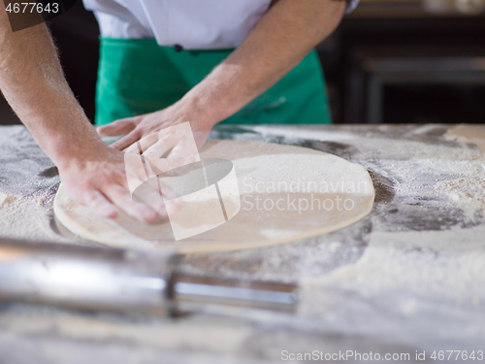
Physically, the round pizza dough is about 365 millimeters in length.
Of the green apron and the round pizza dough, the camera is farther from the green apron.
